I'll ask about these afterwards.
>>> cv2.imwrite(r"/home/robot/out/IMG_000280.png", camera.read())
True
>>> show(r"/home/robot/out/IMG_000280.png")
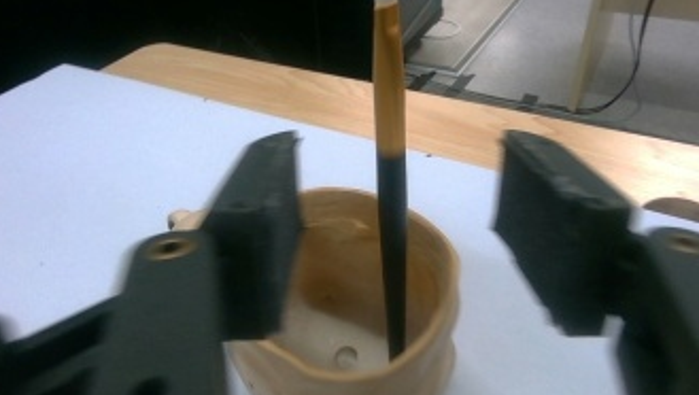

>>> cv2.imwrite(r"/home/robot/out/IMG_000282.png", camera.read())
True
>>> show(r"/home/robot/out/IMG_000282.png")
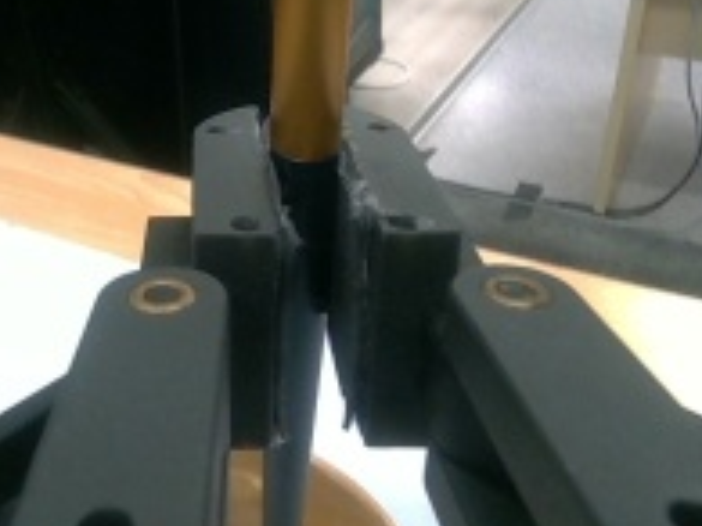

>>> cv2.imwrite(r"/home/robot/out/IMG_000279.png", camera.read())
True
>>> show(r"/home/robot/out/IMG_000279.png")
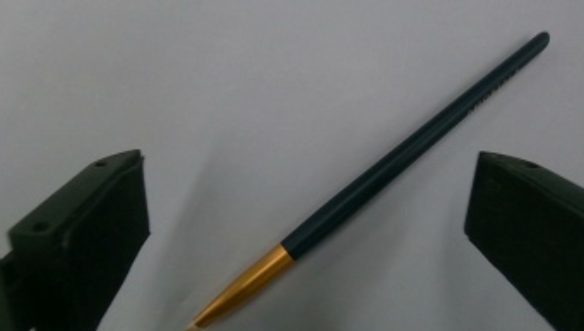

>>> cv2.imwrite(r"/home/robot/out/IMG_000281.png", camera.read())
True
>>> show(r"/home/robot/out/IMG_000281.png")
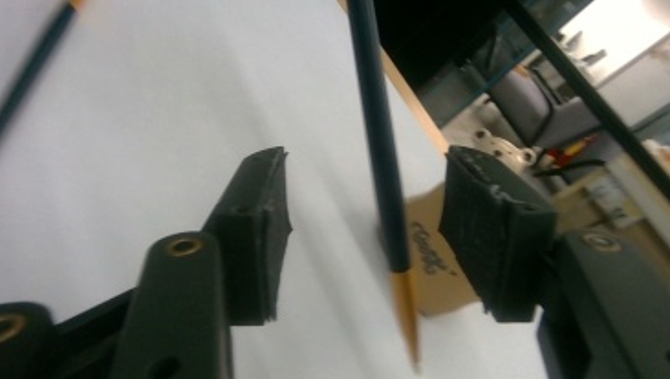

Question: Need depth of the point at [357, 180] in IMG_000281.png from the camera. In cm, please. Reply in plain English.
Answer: About 29.3 cm.

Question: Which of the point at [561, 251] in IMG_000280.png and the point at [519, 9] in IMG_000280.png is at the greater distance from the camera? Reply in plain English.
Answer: The point at [519, 9] in IMG_000280.png, I'd say.

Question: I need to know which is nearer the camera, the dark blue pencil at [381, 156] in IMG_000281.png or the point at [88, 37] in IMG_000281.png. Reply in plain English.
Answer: The dark blue pencil at [381, 156] in IMG_000281.png sits closer.

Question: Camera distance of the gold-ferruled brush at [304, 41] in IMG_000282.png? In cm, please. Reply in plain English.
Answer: 9.3 cm, roughly.

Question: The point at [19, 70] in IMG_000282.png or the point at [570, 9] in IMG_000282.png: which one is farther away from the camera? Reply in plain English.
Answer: I think the point at [570, 9] in IMG_000282.png.

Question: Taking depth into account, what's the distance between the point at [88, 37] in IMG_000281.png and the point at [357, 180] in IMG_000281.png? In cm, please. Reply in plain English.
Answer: Looks like 18.3 cm.

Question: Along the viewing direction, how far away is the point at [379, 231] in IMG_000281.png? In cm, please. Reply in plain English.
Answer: Depth: 27.2 cm.

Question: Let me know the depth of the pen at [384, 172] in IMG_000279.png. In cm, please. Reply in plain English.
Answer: The depth is 11.9 cm.

